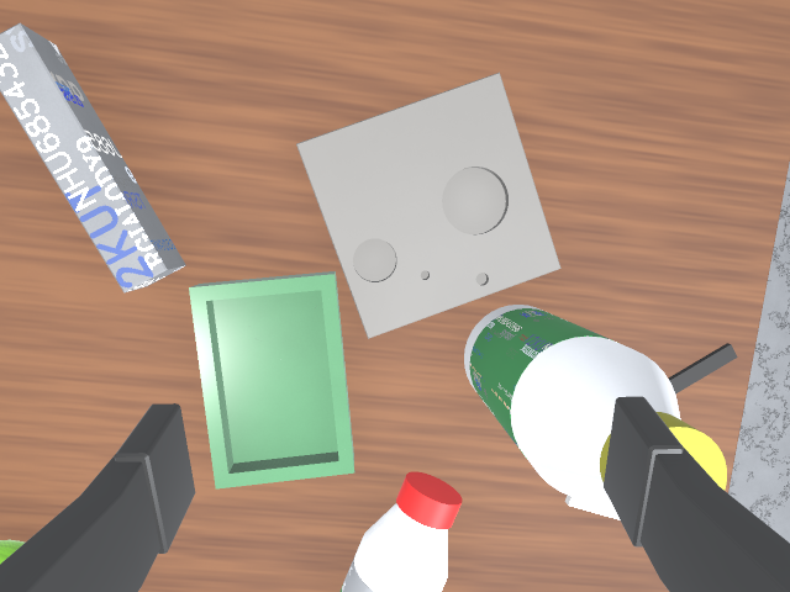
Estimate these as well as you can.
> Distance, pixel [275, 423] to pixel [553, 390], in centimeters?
15.4 cm
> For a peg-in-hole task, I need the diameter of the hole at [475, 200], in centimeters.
3.3 cm
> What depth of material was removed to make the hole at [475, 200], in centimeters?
0.5 cm
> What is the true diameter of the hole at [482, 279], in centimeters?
0.6 cm
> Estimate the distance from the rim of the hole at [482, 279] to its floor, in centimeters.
0.4 cm
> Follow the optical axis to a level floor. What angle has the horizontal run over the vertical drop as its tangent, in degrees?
8 degrees
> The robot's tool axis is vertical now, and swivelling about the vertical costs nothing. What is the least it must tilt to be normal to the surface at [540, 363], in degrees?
90 degrees
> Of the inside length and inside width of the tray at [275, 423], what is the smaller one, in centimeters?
5.4 cm
